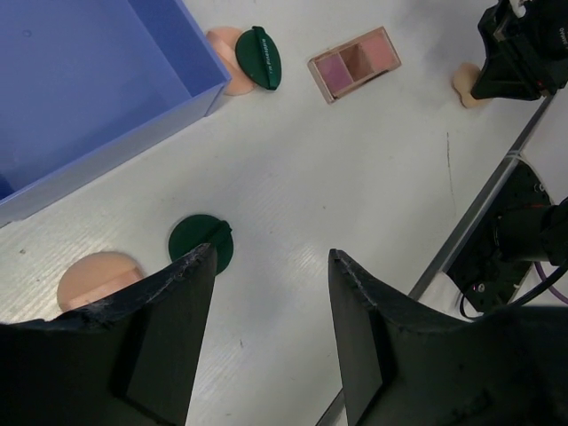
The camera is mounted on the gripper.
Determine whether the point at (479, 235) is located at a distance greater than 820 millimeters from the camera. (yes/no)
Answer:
No.
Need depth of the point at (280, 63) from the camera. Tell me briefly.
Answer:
323 millimeters from the camera.
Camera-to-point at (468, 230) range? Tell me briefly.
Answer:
Around 414 millimeters.
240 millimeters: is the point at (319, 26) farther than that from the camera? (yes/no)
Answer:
Yes.
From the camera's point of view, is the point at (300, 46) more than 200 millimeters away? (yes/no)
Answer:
Yes.
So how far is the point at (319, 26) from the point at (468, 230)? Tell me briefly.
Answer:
The distance is about 286 millimeters.
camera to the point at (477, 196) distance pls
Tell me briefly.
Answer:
Estimated at 425 millimeters.
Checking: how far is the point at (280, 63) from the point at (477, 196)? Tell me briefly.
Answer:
About 286 millimeters apart.
